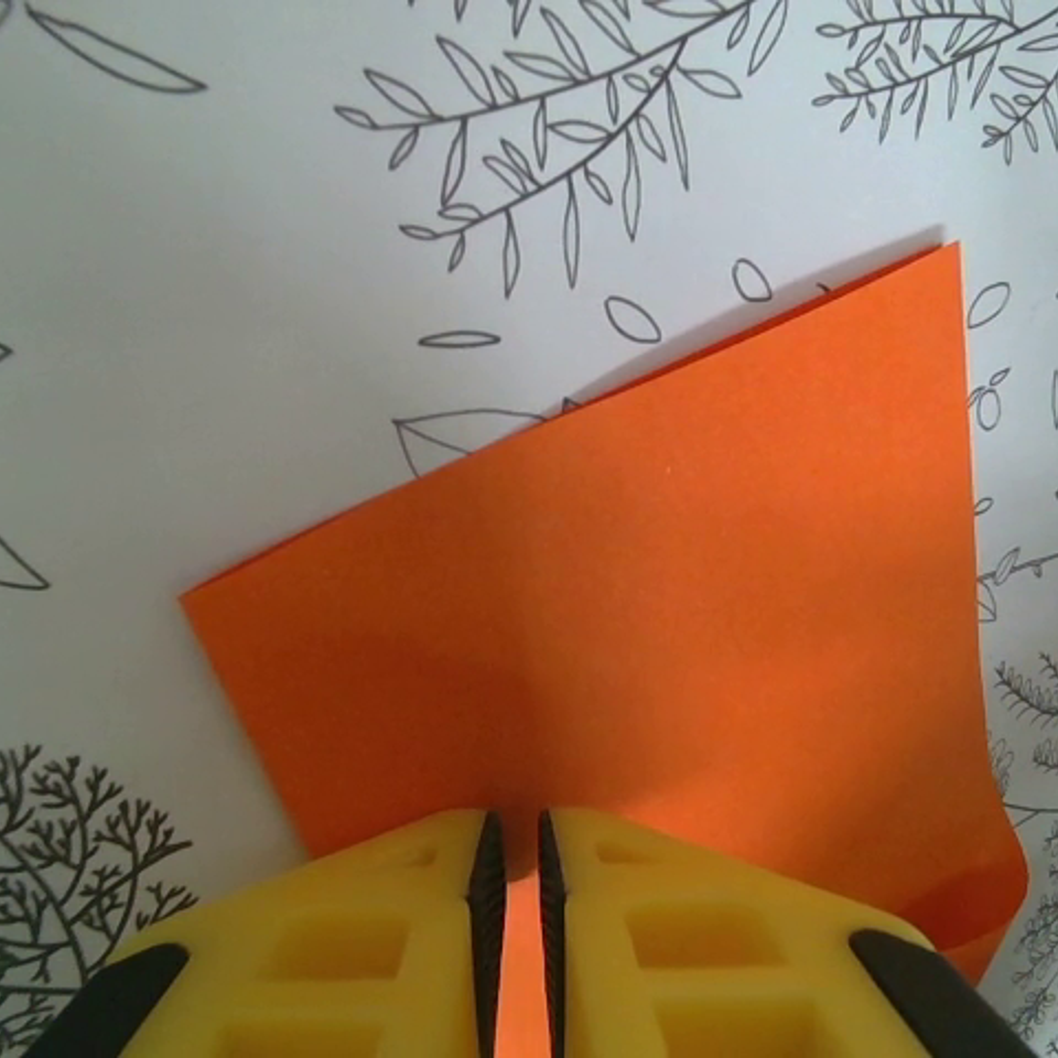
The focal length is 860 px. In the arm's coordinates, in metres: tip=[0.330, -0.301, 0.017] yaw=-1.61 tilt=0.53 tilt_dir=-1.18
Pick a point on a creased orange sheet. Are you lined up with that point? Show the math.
Creased orange sheet: at (671, 596)
Spot straight below the gripper: (513, 839)
Gap right in the picture ≈ 0.020 m
Gap up in the picture ≈ 0.025 m
Picture right, in the arm's axes = (cos(yaw), sin(yaw)) = (cos(-1.61), sin(-1.61)) = (-0.039, -0.999)
Picture up, in the arm's axes = (-sin(yaw), cos(yaw)) = (0.999, -0.039)
Move = gap right · picture right + gap up · picture up = 0.020 · (-0.039, -0.999) + 0.025 · (0.999, -0.039) = (0.024, -0.021) m
Goal = tip + move = (0.330, -0.301) + (0.024, -0.021) = (0.354, -0.322) m
Length of the move = √(0.024² + (-0.021)²) = 0.032 m
Lined up (within 0.02 m)? 0.032 ≥ 0.02, so no
